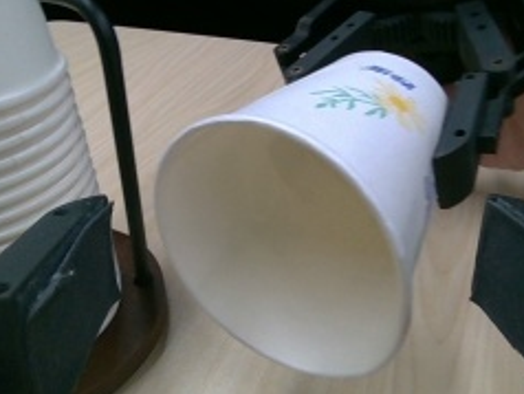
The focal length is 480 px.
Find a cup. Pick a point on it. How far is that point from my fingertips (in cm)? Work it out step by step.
Where the fingertips would meet: at (287, 223), depth ≈ 11.4 cm
Cup: at (309, 289), depth ≈ 12.1 cm
Forward = object depth - fingertip depth = 12.1 - 11.4 = 0.7 cm
Right of the fingertips ≈ 0.6 cm
Down from the fingertips ≈ 1.7 cm
Straight-line distance = √(forward² + right² + down²) = √(0.7² + 0.6² + 1.7²) = 1.9 cm
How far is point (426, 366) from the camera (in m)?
0.187
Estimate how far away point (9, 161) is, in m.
0.132
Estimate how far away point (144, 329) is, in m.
0.187
